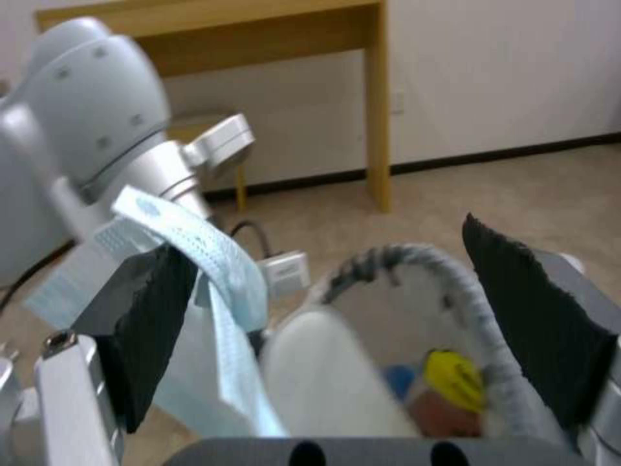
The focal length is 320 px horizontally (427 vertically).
From where this photo was taken, how far away is point column 66, row 141? In feet, please. -> About 0.8 ft
Tell which is farther away: point column 570, row 118 or point column 94, row 139. -> Point column 570, row 118
Depth estimate for point column 378, row 100, please. In feet, please. -> About 4.8 ft
Camera-to-point column 146, row 28 range? In feet, please. -> About 4.1 ft
